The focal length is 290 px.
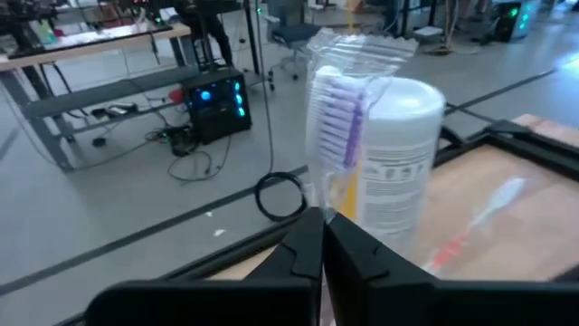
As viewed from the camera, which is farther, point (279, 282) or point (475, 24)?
point (475, 24)

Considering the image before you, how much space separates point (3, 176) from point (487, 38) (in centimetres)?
538.4

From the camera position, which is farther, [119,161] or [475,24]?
[475,24]

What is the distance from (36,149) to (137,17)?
5.039 ft

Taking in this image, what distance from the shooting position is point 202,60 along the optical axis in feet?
8.162

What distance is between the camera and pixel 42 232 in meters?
1.748

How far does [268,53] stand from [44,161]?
2674 millimetres

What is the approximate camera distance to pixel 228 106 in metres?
2.395

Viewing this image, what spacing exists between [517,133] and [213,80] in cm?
207.7

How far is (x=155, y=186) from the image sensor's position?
200.0 centimetres

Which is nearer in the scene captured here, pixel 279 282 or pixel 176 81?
pixel 279 282

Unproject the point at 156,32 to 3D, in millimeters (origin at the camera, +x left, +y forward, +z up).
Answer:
(972, 2094, 962)

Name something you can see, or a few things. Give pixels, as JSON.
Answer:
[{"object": "handle", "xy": [336, 207]}, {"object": "plastic-wrapped toothbrush", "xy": [336, 118]}]

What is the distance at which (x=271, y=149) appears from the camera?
224.4cm

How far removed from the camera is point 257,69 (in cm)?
326.0

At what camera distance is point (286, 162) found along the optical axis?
6.850 feet

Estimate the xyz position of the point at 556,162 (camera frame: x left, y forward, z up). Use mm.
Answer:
(-442, 483, 5)

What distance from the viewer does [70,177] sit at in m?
2.220
